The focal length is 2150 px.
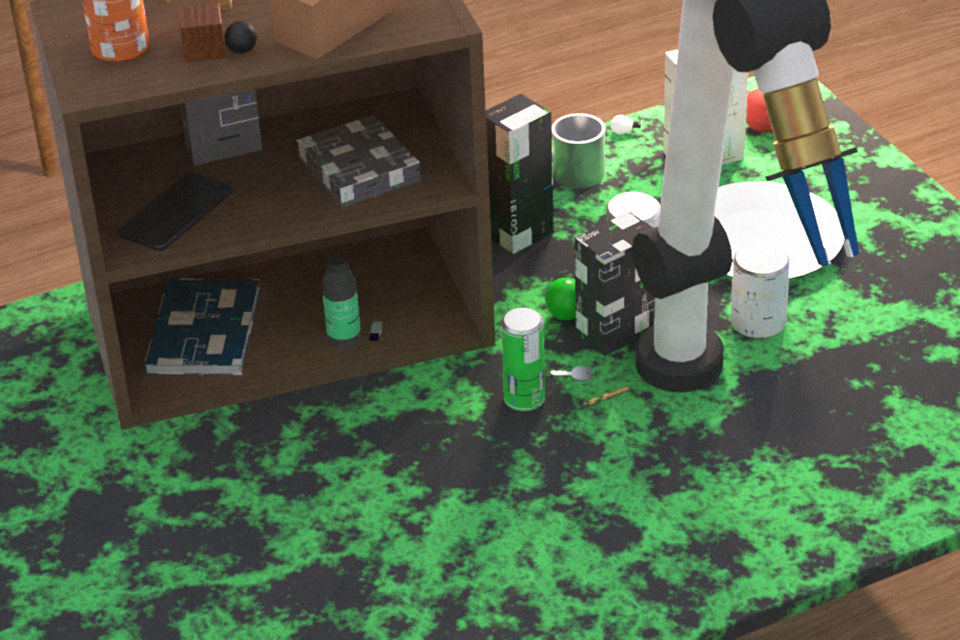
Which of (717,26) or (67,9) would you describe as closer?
(717,26)

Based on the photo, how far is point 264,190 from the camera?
2739 mm

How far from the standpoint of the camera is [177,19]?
262.4 cm

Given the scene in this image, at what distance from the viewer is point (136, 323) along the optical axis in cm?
291.2

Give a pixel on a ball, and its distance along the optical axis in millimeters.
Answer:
[561, 299], 2873 millimeters

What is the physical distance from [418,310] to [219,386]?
0.29m

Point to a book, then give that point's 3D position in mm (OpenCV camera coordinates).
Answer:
(203, 327), at (-369, 10, 2873)

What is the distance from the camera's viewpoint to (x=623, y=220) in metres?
2.81

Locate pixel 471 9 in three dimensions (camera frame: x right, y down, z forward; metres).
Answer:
(-0.019, -0.693, 4.810)

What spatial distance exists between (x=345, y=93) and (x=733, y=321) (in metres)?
0.60

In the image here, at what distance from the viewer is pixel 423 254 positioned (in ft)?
9.87

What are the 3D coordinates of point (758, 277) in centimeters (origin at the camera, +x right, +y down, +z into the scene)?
(36.2, -5.5, 279.6)

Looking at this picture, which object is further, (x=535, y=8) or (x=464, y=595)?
(x=535, y=8)

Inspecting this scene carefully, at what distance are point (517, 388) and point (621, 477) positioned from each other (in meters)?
0.18

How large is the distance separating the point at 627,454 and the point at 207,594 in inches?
21.76

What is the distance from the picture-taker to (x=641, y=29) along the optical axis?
471.5 centimetres

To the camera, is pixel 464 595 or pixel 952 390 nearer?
pixel 464 595

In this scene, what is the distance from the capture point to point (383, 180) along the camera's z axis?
271.2 centimetres

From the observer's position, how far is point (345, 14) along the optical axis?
2.55 metres
